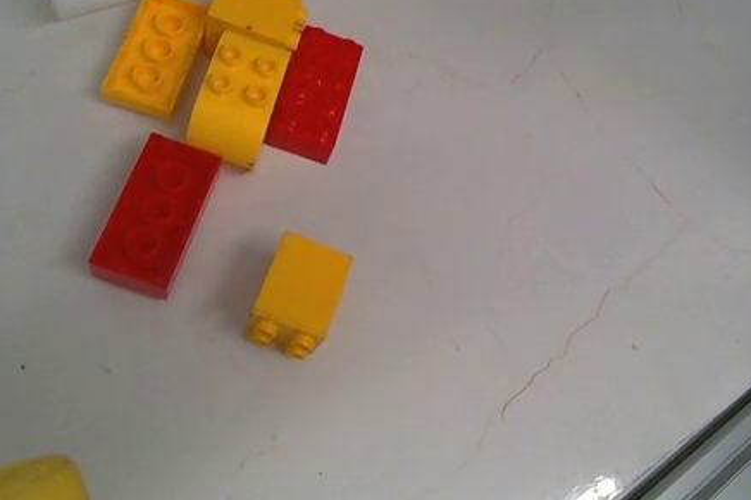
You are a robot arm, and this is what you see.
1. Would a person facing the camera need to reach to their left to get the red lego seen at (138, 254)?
No
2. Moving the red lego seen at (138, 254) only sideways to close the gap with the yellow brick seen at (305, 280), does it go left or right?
Right
